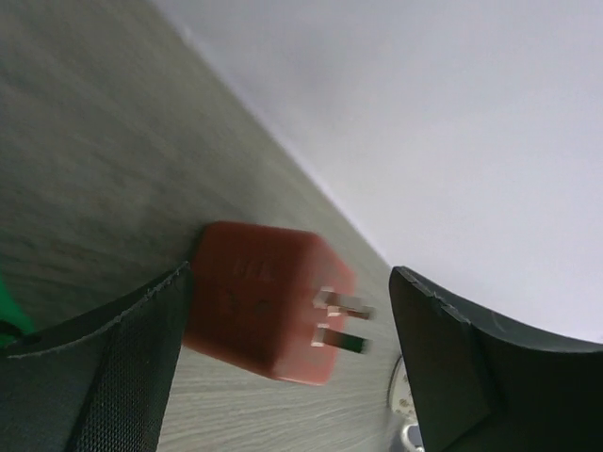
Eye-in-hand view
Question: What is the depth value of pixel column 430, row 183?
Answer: I'd say 216 millimetres.

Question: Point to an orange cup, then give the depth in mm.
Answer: No orange cup in view, so I can't say.

